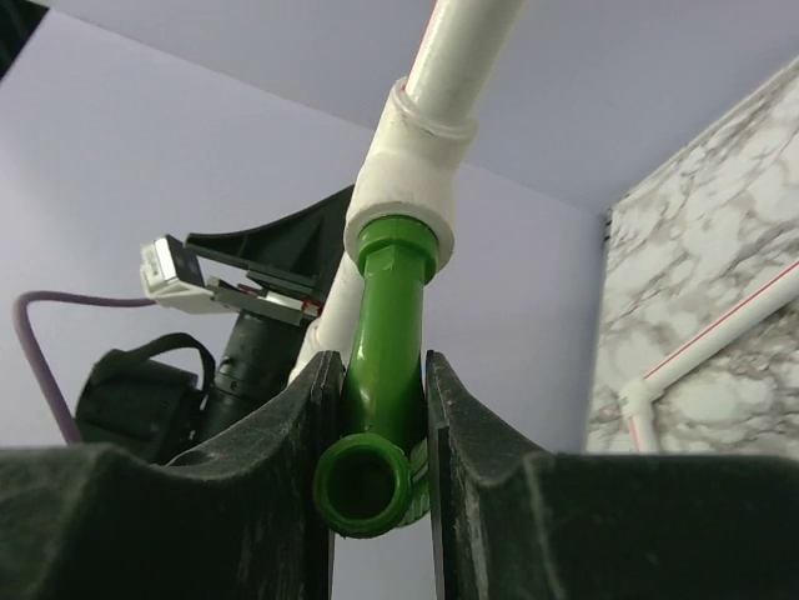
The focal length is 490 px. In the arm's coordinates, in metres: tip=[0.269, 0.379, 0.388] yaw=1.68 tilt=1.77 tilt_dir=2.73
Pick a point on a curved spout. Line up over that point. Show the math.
Curved spout: pixel (391, 338)
Where the gripper would land: right of the image
Error right in the image ≈ 0.014 m (measured parallel to the ground, though from here the point appears left of the landing spot)
Error up in the image ≈ -0.013 m
Image right, in the arm's axes = (cos(yaw), sin(yaw)) = (cos(1.68), sin(1.68)) = (-0.109, 0.994)
Image up, in the arm's axes = (-sin(yaw), cos(yaw)) = (-0.994, -0.109)
Move = error right × image right + error up × image up = 0.014 × (-0.109, 0.994) + (-0.013) × (-0.994, -0.109) = (0.011, 0.015) m
New position = tip + move = (0.269, 0.379) + (0.011, 0.015) = (0.280, 0.394) m
Length of the move = √(0.011² + 0.015²) = 0.019 m
Lined up before the move (within 0.02 m)? 0.019 < 0.02, so yes
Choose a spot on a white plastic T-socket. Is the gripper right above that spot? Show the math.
White plastic T-socket: pixel (406, 175)
Where the gripper would land: right of the image
Error right in the image ≈ 0.053 m (measured parallel to the ground, though from here the point appears left of the landing spot)
Error up in the image ≈ 0.025 m
Image right, in the arm's axes = (cos(yaw), sin(yaw)) = (cos(1.68), sin(1.68)) = (-0.109, 0.994)
Image up, in the arm's axes = (-sin(yaw), cos(yaw)) = (-0.994, -0.109)
Move = error right × image right + error up × image up = 0.053 × (-0.109, 0.994) + 0.025 × (-0.994, -0.109) = (-0.031, 0.050) m
New position = tip + move = (0.269, 0.379) + (-0.031, 0.050) = (0.238, 0.429) m
Length of the move = √((-0.031)² + 0.050²) = 0.059 m
Lined up (within 0.02 m)? 0.059 ≥ 0.02, so no
